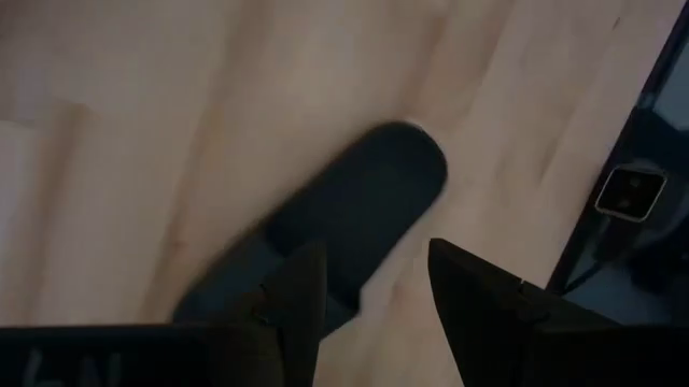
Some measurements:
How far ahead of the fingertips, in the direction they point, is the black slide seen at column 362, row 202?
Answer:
5 in.
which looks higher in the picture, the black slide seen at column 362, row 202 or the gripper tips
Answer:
The black slide seen at column 362, row 202.
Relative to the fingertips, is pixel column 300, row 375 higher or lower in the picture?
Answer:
Lower.
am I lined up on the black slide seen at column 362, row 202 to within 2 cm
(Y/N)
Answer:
N
